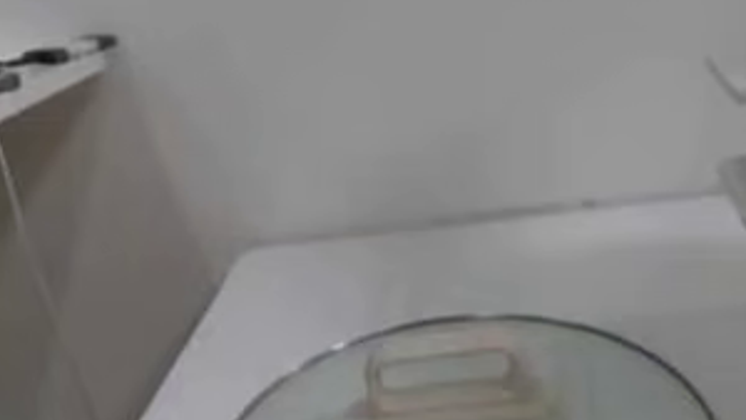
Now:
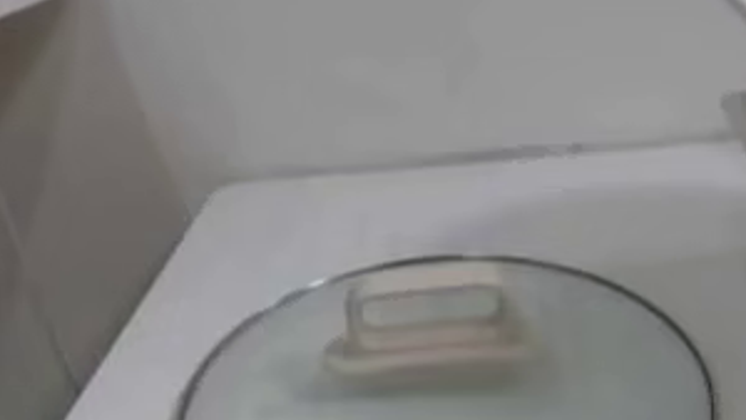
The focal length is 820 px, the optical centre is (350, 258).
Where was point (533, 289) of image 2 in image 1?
[548, 347]
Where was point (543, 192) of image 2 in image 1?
[558, 250]
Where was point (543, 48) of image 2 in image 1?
[553, 110]
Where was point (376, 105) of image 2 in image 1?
[394, 169]
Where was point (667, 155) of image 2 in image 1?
[679, 209]
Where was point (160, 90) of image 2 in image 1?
[187, 161]
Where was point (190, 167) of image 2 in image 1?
[217, 233]
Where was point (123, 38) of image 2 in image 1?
[151, 114]
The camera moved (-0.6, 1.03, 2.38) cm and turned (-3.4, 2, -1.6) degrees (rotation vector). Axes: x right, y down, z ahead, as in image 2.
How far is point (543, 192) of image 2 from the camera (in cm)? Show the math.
Match in image 1: (558, 250)
Lens distortion: small
With the camera's turn undone = (558, 250) rotated by (3.4, -2, 1.6) degrees = (529, 207)
Parallax in y = 207 − 192 = 15 px
Pixels from centre = 207 − 258 = -51 px
Depth = (focal length × move down − pixels from centre × move ahead) / parallax = (820 × 1.03 − (-51) × 2.38) / 15 = (844.6 − (-121.38)) / 15 = 965.98 / 15 = 64.4 cm
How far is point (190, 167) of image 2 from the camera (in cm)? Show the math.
Match in image 1: (217, 233)
Lens distortion: small
With the camera's turn undone = (217, 233) rotated by (3.4, -2, 1.6) degrees = (188, 180)
Parallax in y = 180 − 167 = 13 px
Pixels from centre = 180 − 258 = -78 px
Depth = (focal length × move down − pixels from centre × move ahead) / parallax = (820 × 1.03 − (-78) × 2.38) / 13 = (844.6 − (-185.64)) / 13 = 1030.24 / 13 = 79.2 cm
